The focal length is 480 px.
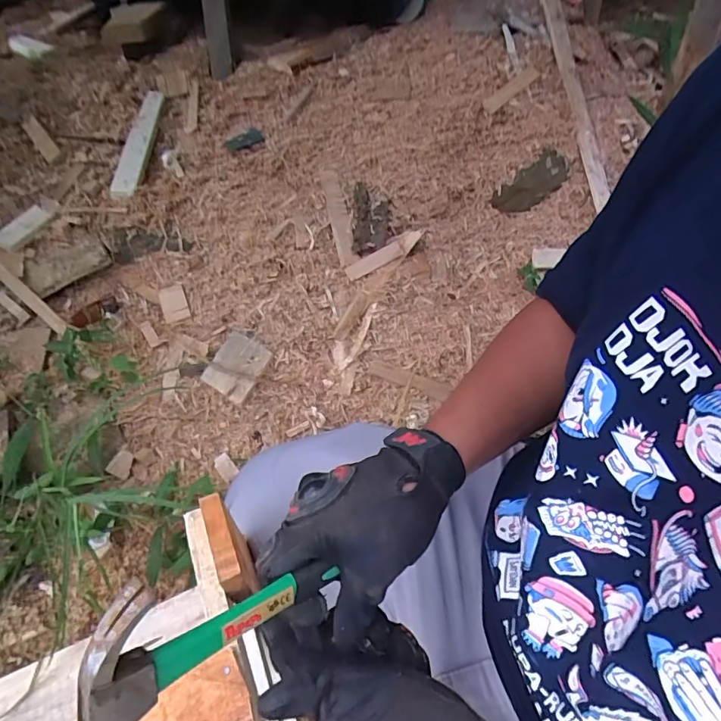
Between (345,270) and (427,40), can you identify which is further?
(427,40)

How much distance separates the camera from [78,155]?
3.291 ft

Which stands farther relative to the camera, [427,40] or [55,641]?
[427,40]

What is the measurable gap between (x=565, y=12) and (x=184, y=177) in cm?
90.7

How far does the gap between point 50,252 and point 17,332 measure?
0.565 feet

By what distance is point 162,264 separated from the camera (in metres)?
0.943

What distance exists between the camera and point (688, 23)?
0.875 meters

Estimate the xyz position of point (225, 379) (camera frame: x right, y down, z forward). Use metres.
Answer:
(-0.238, 0.034, 0.840)

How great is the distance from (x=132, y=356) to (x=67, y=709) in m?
0.536

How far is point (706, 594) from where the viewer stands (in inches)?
7.90

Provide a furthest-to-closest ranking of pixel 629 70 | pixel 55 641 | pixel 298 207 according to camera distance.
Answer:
1. pixel 629 70
2. pixel 298 207
3. pixel 55 641

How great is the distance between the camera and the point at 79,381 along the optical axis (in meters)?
0.846

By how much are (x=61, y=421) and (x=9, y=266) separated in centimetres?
32.8

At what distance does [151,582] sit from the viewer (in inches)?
29.38

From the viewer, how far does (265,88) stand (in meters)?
1.005

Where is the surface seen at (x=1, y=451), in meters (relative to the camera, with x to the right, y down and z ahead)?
(-0.545, 0.137, 0.724)

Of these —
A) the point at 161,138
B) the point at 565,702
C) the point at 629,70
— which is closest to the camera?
the point at 565,702

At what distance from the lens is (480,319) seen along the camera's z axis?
35.93 inches

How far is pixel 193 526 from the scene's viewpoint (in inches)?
18.76

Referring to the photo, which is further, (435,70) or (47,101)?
(47,101)

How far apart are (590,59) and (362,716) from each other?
124.4cm

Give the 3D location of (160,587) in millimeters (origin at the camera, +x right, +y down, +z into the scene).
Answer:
(-309, 351, 739)

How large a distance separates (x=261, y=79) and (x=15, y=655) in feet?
3.657
